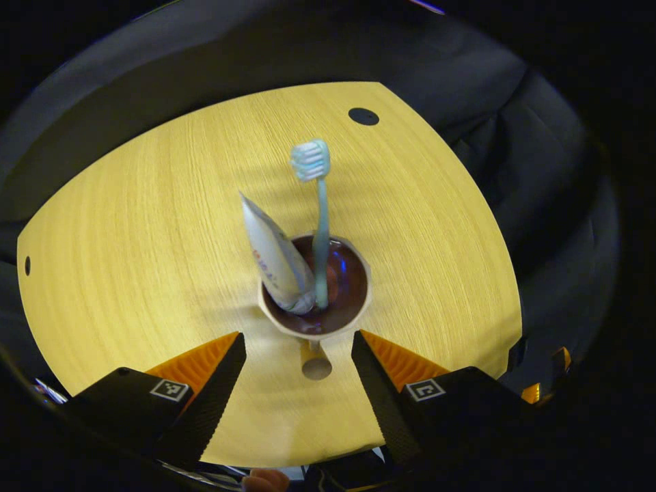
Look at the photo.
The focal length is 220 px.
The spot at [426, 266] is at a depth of 29 centimetres.
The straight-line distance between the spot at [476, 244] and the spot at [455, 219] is 6 centimetres.
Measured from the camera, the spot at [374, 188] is 31 centimetres away.
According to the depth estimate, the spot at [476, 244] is 31 centimetres from the camera.
